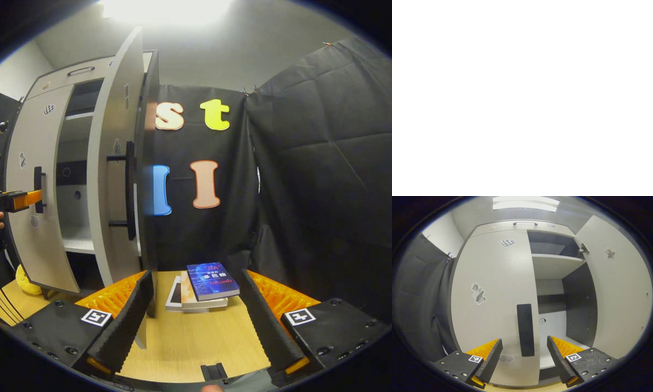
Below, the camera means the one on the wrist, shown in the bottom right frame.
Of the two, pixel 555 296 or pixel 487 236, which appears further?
pixel 555 296

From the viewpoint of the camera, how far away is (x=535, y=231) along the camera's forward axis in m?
0.29

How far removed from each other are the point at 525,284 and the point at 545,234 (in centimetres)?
32.1

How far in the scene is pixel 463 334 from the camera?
0.609ft

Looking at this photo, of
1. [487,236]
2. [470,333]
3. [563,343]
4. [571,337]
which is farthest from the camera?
[571,337]

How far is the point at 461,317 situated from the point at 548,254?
59.7 cm

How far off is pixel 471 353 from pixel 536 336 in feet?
0.54

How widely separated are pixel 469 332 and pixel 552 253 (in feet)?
2.06

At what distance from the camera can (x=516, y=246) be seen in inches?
9.89

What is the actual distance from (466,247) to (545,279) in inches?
19.14

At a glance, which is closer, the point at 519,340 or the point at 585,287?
the point at 519,340

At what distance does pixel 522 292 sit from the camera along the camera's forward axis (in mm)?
218

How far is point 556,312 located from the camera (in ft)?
1.70

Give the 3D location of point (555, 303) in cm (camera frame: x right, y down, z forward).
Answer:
(20.8, 6.6, 52.6)

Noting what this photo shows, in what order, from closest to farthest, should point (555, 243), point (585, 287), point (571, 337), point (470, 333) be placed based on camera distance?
point (470, 333), point (585, 287), point (555, 243), point (571, 337)

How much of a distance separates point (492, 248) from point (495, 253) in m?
0.03

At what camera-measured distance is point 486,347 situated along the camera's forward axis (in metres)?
0.10

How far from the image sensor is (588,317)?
29.8 centimetres

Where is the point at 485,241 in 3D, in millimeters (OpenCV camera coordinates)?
(-142, -231, 255)

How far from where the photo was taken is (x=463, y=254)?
9.37 inches

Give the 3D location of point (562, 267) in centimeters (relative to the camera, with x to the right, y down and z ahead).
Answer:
(19.3, -14.2, 36.9)

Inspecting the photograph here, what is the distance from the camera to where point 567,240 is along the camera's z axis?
0.33 m

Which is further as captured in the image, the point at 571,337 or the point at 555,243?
the point at 571,337
